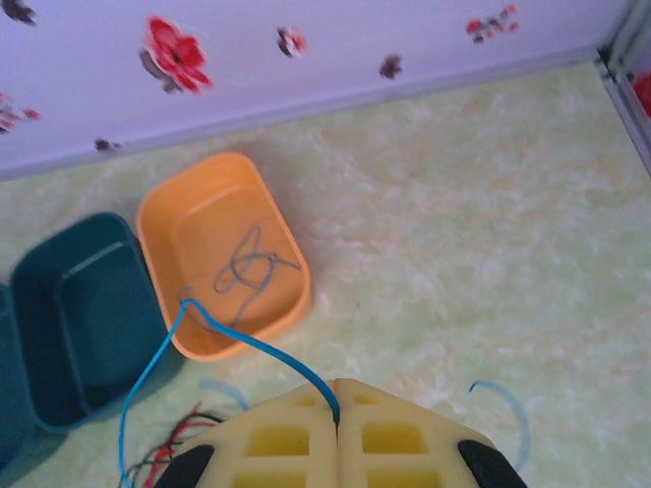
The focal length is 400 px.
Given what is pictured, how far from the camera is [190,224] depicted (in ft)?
1.776

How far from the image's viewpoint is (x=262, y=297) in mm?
482

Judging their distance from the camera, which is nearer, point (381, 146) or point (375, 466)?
point (375, 466)

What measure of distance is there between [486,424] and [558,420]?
67 millimetres

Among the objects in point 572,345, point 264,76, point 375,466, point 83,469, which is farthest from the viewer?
point 264,76

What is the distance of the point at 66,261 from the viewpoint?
0.529 meters

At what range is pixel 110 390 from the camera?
0.470m

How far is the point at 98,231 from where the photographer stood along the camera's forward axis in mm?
521

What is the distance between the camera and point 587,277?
0.424 metres

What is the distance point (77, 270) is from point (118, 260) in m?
0.061

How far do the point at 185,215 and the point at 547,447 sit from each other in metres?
0.497

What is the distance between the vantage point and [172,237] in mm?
531

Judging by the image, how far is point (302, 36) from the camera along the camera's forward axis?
511mm

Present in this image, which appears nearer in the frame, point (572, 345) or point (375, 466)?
point (375, 466)

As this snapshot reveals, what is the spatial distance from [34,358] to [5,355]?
4.62 inches

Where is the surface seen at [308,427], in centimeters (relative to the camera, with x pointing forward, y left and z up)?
(7.0, 0.3, -3.2)

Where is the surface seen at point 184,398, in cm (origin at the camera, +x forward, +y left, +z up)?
(45.5, 16.6, -17.7)
